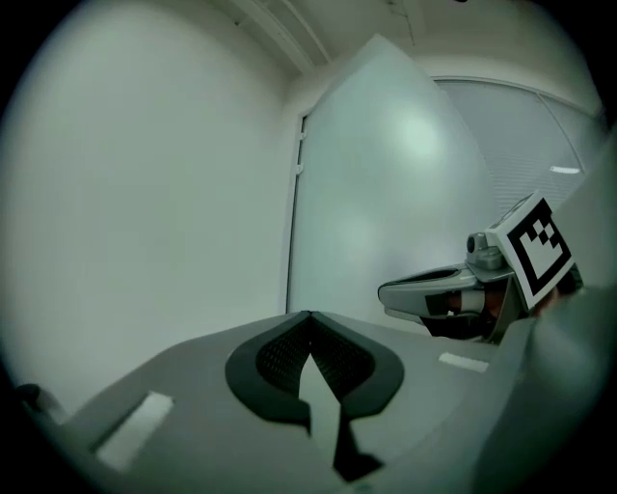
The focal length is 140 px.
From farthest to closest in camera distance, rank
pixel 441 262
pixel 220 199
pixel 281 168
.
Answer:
pixel 281 168
pixel 220 199
pixel 441 262

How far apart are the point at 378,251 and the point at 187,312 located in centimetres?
88.2

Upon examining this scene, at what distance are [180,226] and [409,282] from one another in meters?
0.739

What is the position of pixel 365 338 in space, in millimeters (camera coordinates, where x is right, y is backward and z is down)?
(31, -68, 50)

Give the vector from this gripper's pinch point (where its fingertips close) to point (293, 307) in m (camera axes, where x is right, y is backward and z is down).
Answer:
(-0.094, -0.679, 0.302)

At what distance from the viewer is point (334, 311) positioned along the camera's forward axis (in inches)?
26.70

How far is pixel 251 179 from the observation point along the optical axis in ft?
2.628

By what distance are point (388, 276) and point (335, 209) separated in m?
0.417

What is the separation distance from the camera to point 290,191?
89.6 cm

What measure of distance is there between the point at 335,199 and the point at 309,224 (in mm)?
197

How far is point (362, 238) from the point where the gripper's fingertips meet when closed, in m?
0.608

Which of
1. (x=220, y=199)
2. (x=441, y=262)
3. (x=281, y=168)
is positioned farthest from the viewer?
(x=281, y=168)

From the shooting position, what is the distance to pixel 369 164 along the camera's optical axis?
0.678 meters

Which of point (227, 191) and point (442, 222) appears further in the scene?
point (227, 191)

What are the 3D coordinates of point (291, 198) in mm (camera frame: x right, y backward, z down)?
(-107, -891, -297)

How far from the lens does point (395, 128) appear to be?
0.610 metres

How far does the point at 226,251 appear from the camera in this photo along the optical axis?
669mm

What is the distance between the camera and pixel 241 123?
70.9 cm

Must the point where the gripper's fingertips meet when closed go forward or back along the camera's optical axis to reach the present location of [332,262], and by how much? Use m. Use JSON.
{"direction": "forward", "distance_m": 0.611}

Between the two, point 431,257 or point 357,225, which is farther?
point 357,225

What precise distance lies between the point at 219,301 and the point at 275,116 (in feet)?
4.625

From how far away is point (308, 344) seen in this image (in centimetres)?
10.0

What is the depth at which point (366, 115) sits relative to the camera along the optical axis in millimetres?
721

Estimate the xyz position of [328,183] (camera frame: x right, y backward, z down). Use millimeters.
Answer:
(113, -796, -354)

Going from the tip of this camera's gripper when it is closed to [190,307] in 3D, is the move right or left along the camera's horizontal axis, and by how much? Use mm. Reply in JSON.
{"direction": "left", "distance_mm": 519}

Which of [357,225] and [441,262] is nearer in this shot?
[441,262]

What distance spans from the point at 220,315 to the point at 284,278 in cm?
39.5
